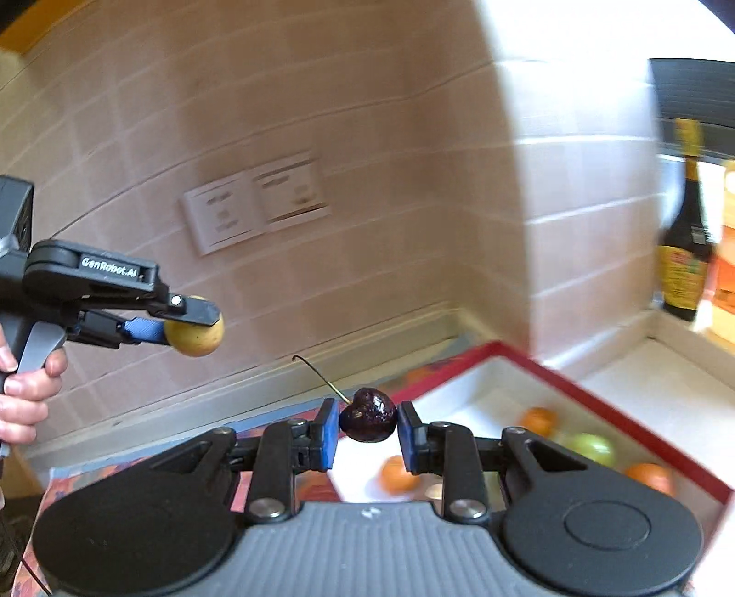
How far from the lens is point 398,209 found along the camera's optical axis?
43.3 centimetres

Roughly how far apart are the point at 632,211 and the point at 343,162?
0.359 meters

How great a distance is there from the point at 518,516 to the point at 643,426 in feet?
0.798

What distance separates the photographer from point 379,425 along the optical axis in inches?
5.02

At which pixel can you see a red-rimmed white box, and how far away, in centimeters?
(597, 404), 24.2 centimeters

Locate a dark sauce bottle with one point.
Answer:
(684,256)

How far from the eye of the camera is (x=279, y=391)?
48.1 centimetres

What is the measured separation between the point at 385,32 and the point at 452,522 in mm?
492

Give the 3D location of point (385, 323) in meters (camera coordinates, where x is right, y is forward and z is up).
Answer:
(0.024, 0.496, 0.004)

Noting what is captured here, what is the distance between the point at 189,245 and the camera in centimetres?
38.0

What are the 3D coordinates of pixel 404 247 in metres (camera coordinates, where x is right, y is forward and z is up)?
(0.048, 0.458, 0.106)

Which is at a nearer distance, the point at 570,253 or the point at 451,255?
the point at 570,253

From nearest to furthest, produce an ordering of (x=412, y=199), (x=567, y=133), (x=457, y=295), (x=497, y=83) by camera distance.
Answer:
1. (x=497, y=83)
2. (x=567, y=133)
3. (x=412, y=199)
4. (x=457, y=295)

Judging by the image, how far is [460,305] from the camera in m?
0.492

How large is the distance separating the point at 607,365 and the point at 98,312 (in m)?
0.539

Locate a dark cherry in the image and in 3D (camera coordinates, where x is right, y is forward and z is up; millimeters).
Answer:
(368, 414), at (0, 128, -34)

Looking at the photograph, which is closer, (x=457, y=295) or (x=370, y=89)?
(x=370, y=89)

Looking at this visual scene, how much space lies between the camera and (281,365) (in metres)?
0.477

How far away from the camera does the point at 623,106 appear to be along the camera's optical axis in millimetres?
243

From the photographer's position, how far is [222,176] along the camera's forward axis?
35.7 centimetres
